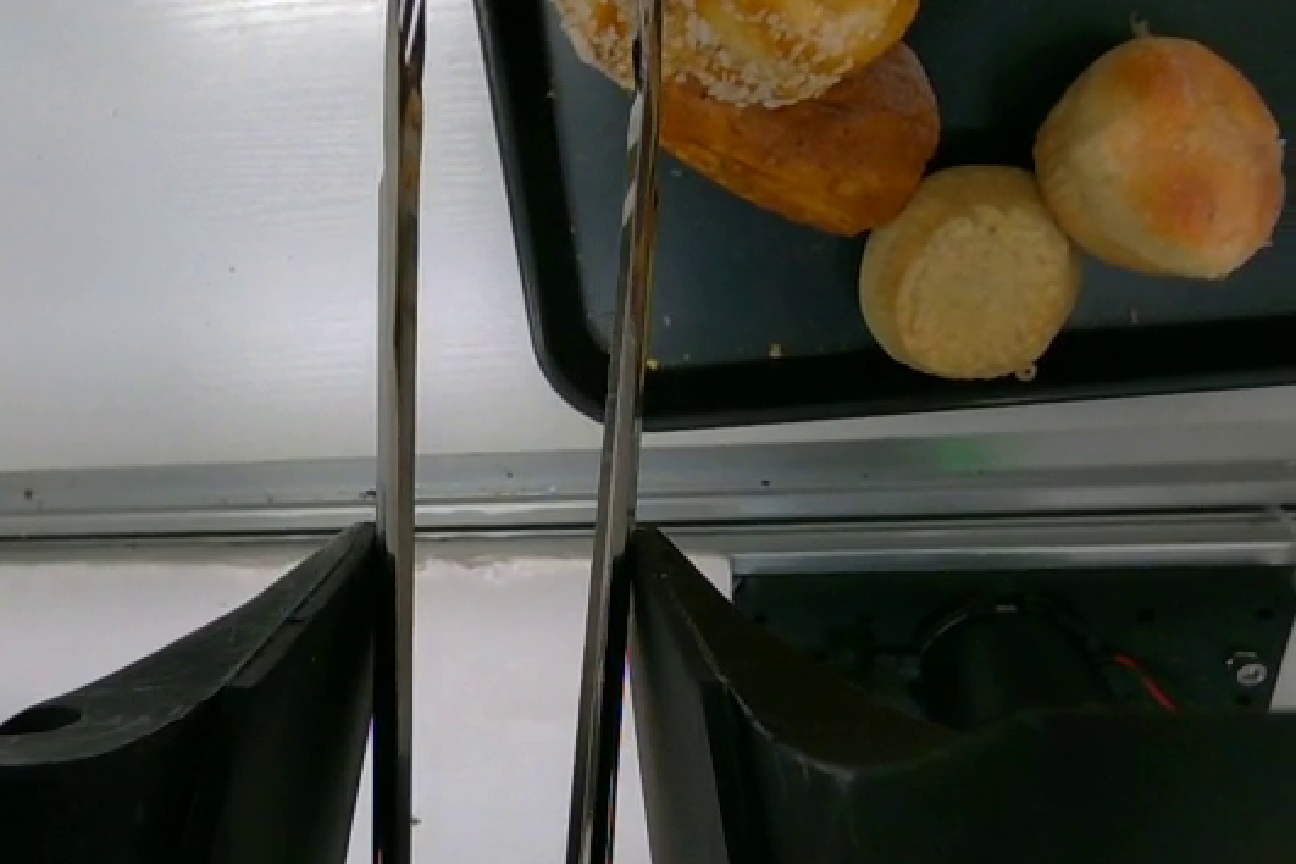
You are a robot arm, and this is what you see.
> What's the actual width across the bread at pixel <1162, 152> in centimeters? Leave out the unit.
6.5
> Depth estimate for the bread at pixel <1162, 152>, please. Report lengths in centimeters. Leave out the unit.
24.5
